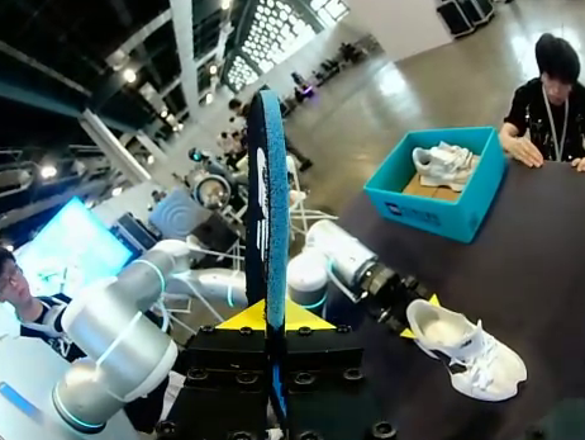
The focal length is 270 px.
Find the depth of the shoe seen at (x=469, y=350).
32.3 centimeters.
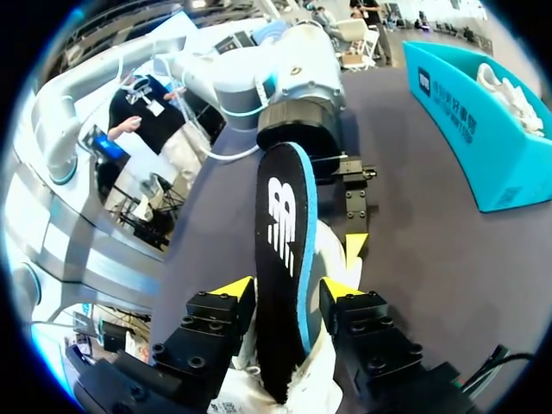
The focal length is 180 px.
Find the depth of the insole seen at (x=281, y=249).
11.4 centimeters.
